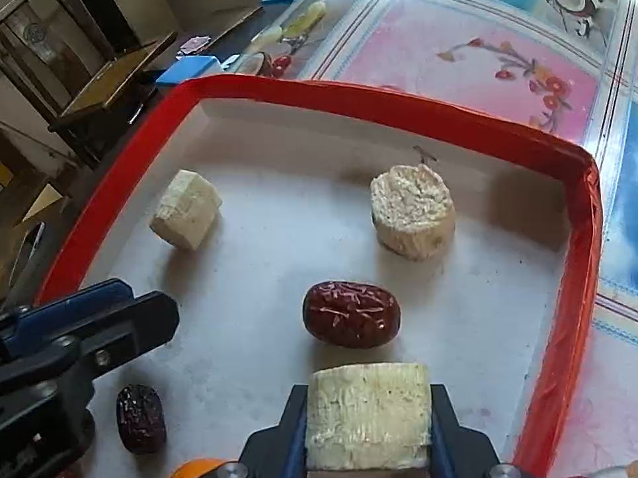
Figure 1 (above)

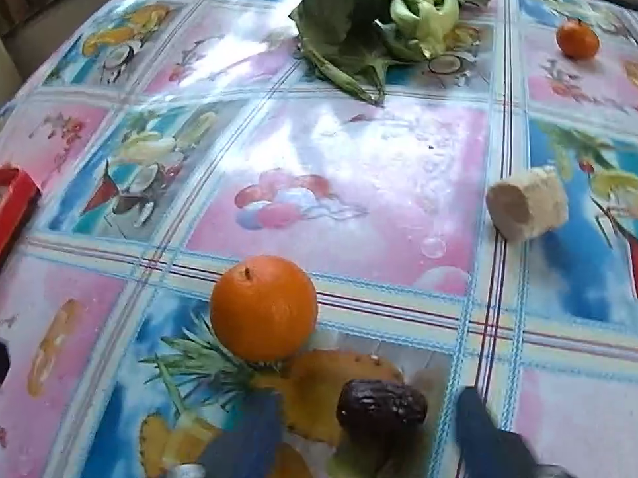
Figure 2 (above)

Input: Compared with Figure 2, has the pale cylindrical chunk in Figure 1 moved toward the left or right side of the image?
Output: left
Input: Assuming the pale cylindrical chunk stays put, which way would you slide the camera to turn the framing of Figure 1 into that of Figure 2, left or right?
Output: left
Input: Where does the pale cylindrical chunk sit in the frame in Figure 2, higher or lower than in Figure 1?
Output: higher
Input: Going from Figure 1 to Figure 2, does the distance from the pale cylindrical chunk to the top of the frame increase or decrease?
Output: decrease
